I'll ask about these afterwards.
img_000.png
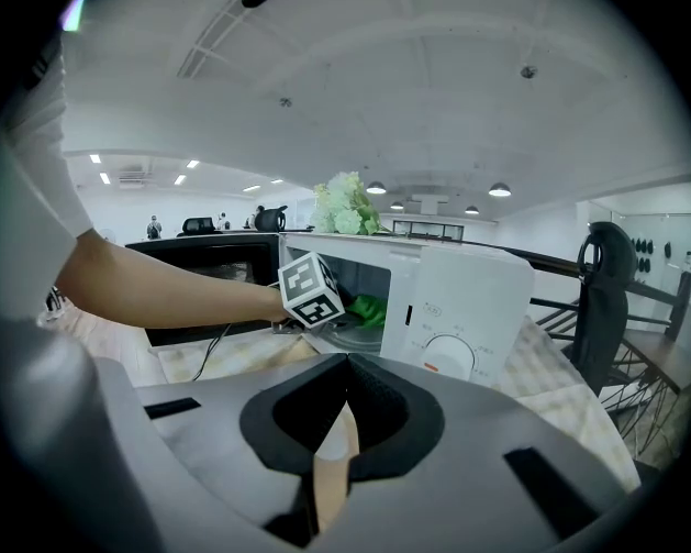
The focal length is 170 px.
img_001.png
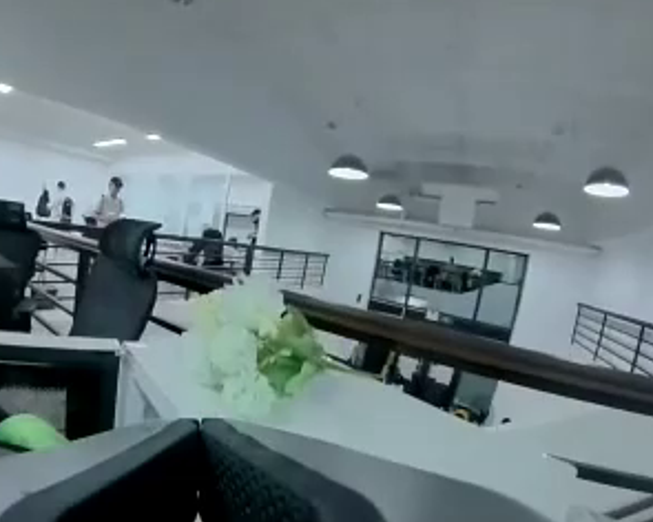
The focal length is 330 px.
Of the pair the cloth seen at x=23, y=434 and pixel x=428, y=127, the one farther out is pixel x=428, y=127.
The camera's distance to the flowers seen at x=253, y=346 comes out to 281 millimeters.
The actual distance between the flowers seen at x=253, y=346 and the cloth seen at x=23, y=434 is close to 212 millimeters.
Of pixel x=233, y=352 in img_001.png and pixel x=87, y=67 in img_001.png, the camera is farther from pixel x=87, y=67 in img_001.png.
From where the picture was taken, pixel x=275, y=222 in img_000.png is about 897 millimeters away.
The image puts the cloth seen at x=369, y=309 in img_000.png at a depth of 360 millimeters.
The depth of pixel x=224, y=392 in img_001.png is 272 millimeters.
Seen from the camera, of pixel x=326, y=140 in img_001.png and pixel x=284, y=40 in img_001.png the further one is pixel x=326, y=140 in img_001.png.
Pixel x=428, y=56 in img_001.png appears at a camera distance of 3510 millimeters.
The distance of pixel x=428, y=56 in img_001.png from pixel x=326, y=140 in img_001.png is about 2603 millimeters.
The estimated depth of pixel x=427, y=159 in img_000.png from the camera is 3674 millimeters.
